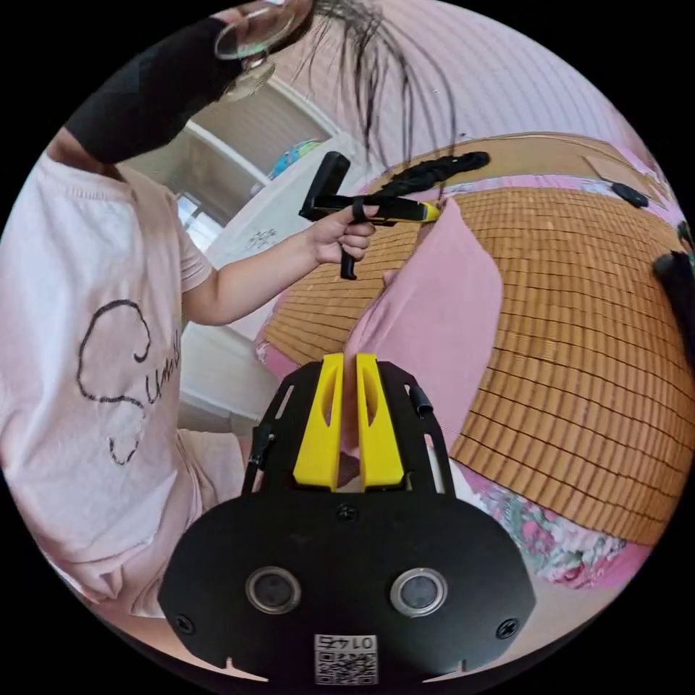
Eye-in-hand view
From the viewpoint of this photo, the surface at column 499, row 324 is 28.6 cm away.
The distance from the camera to the surface at column 473, row 478 is 21.9 cm.
The camera is separated from the surface at column 405, row 517 by 4.2 cm.
The surface at column 320, row 519 lies at roughly 4.2 cm from the camera.
Compared with the surface at column 426, row 517, the surface at column 382, row 438 is farther from the lens by 2.9 cm.
